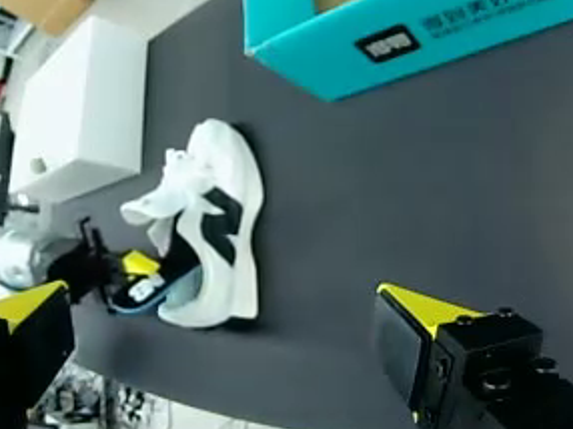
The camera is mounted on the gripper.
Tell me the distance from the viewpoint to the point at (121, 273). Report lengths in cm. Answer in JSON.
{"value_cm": 51.7}

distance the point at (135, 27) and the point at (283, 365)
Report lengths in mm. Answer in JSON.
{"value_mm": 2485}

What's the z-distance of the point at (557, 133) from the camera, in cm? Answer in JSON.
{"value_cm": 35.6}

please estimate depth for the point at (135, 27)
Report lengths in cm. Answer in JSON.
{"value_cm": 236.5}

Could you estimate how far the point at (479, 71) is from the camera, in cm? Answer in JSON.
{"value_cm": 41.1}

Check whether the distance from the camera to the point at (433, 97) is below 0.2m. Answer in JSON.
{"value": false}

